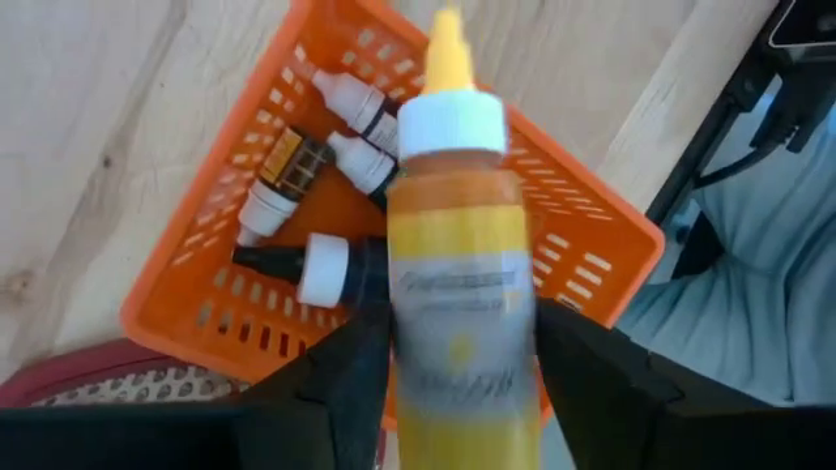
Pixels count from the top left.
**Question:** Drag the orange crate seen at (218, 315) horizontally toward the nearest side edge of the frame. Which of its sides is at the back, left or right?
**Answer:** Right

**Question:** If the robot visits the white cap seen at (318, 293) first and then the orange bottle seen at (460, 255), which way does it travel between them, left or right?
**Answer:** Right

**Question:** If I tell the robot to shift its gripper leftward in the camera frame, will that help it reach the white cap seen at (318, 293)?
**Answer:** Yes

